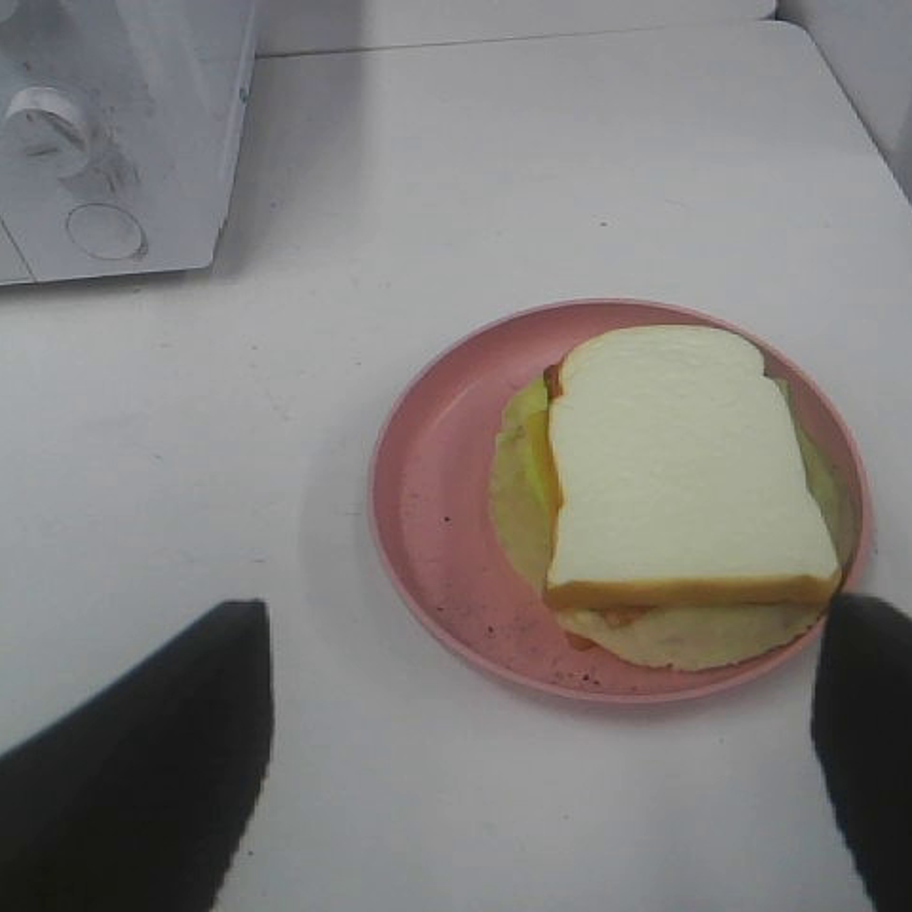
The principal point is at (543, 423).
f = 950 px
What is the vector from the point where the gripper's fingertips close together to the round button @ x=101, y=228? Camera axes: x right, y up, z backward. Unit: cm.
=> -22.3, 12.7, -36.3
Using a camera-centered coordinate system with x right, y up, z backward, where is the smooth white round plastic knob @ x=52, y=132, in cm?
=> -21.6, 12.6, -42.2
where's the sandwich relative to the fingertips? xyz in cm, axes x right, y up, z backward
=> 4.5, -0.6, -24.5
